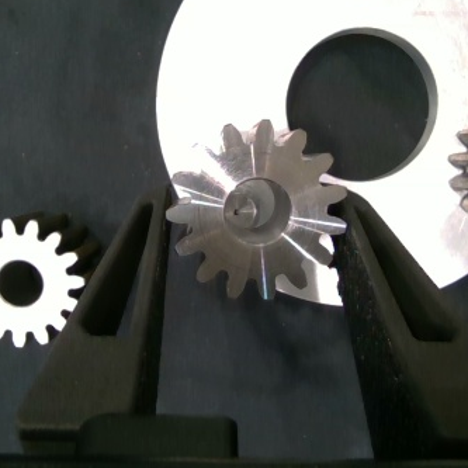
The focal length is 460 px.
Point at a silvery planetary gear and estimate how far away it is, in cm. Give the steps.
Position in the image: (253, 203)
Endpoints: (196, 273), (315, 154)
Size in pixels = sqrt((315 - 196)**2 + (273 - 154)**2) = 168 px
True size ~ 3.9 cm
Depth = focal length * true size / size in pixels = 460 * 3.9 / 168 = 10.7 cm
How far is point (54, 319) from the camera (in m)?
0.145
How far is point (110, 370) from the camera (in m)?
0.071
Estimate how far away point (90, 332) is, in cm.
8.0
